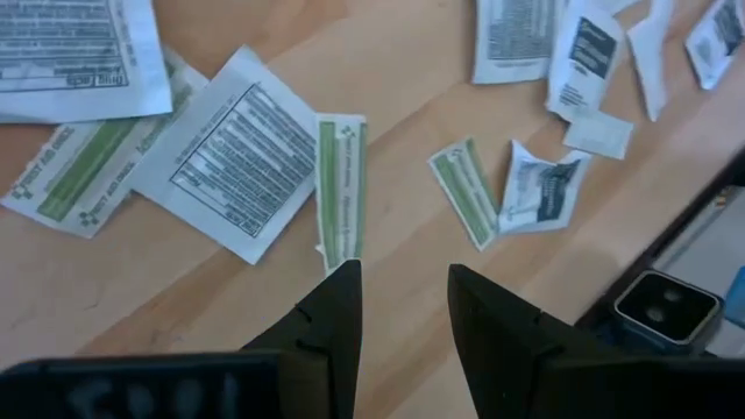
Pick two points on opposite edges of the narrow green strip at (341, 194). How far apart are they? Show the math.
Real size: about 2.0 cm
Edges: (315, 194), (364, 195)
Size in the image = sqrt((364 - 315)^2 + (195 - 194)^2) = 49 px
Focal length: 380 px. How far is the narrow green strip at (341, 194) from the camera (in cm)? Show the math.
Distance = focal length * real size / size in the image = 380 * 2.0 / 49 = 15.5 cm
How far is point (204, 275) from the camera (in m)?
0.131
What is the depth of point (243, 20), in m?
0.117
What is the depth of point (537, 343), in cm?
6.3
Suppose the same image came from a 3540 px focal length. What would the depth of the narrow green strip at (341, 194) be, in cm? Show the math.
Distance = focal length * real size / size in the image = 3540 * 2.0 / 49 = 144.5 cm
